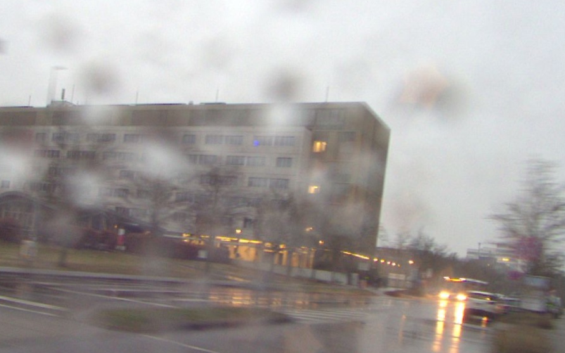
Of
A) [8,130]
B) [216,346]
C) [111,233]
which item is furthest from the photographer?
[111,233]

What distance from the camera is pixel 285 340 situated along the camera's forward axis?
538 inches

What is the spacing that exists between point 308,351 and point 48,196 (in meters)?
23.2

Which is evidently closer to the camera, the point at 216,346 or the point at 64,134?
the point at 216,346

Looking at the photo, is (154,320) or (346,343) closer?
(154,320)

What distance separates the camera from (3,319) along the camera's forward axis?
10.0 metres

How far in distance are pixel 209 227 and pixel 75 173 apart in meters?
17.2

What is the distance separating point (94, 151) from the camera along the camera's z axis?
1285 inches

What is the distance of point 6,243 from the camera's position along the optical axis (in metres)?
48.1

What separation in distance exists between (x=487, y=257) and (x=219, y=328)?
23.7ft

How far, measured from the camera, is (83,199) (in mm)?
32601

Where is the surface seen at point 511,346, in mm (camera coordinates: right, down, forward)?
(5929, 4347, 17396)

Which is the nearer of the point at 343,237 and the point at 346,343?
the point at 346,343

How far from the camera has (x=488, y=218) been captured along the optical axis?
2716 centimetres

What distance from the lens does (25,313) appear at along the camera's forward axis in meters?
11.6

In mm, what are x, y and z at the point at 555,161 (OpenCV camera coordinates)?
(10071, -410, 26077)

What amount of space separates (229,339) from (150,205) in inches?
1115

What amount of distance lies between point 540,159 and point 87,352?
71.5 feet

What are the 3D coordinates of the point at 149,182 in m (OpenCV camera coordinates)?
(-8.59, 0.35, 39.82)

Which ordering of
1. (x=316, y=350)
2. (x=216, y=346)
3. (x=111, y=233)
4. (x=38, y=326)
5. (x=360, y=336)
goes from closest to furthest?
(x=38, y=326)
(x=216, y=346)
(x=316, y=350)
(x=360, y=336)
(x=111, y=233)

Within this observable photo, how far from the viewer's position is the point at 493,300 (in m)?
39.1

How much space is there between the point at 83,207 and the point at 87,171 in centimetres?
258

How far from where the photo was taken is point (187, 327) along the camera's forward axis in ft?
40.8
